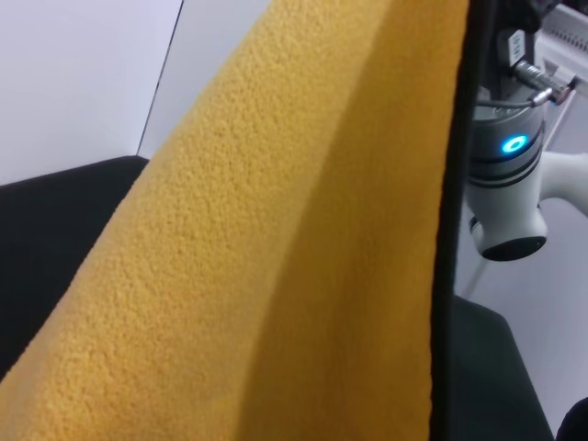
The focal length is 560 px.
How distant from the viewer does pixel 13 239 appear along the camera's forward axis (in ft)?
1.601

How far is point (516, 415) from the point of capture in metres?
0.541

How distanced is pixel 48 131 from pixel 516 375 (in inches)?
22.66

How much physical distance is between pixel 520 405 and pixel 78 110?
57.1 cm

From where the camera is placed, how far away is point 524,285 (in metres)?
1.095

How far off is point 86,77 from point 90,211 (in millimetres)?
157

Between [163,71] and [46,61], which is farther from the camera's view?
[163,71]

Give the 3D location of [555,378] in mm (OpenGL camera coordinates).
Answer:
(504, -295, -1065)

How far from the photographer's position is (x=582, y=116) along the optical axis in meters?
1.107

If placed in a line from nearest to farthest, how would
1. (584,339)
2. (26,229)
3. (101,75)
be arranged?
(26,229) → (101,75) → (584,339)

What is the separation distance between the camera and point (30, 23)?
514 mm

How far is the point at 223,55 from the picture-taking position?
0.789m

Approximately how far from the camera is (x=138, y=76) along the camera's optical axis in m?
0.751

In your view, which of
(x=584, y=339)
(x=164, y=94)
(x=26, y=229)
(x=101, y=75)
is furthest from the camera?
(x=584, y=339)

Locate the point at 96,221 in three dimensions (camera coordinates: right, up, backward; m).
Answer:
(-0.197, 0.001, -0.580)

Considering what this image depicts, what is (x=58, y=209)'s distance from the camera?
0.573 meters

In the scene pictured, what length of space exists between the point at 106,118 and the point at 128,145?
0.299 feet

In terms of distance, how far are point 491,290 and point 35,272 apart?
0.882m

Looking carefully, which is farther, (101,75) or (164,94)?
(164,94)

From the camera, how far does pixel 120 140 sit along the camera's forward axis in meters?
0.779

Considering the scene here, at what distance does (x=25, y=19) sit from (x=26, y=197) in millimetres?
171

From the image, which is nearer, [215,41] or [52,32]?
[52,32]

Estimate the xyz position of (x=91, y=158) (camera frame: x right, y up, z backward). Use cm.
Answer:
(-25.1, 8.2, -72.0)
